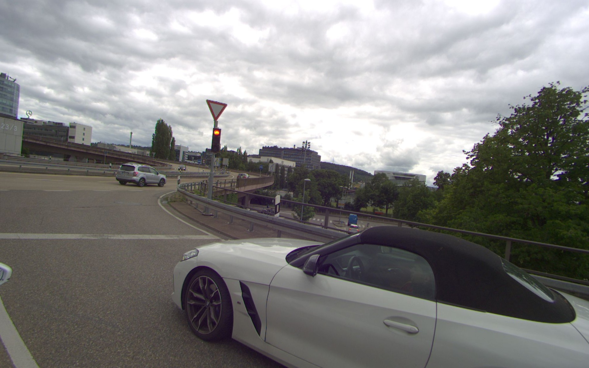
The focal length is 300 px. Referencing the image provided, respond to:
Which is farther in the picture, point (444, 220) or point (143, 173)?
point (143, 173)

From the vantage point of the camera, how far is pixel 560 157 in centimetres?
1532

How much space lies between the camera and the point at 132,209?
37.3 feet

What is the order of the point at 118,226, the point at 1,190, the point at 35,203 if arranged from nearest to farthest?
the point at 118,226
the point at 35,203
the point at 1,190

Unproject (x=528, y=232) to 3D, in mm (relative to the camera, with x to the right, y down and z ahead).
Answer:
(10439, 1752, 13596)

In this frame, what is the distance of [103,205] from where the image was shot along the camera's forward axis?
11.5 m

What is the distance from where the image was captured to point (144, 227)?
825 centimetres

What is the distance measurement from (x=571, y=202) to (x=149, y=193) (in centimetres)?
2249

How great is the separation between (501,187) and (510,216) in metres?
3.25

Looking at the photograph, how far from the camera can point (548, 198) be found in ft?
42.6

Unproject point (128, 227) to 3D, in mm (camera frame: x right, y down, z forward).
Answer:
(-4420, 881, 7983)

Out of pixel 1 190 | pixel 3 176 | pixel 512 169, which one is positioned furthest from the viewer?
pixel 3 176

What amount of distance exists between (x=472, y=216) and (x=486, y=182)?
2.61 metres

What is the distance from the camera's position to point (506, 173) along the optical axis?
46.9ft

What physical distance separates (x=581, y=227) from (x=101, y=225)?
653 inches

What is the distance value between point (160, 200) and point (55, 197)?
16.7ft

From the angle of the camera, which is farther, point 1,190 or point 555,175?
point 555,175

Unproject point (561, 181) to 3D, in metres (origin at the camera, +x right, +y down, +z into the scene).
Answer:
(12.93, -0.50, 14.74)

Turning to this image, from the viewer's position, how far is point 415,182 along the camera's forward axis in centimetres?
6005

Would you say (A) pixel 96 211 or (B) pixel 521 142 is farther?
(B) pixel 521 142

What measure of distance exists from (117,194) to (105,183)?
8.57 metres

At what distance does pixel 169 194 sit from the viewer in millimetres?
20543

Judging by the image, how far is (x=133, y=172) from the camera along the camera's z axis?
2290cm
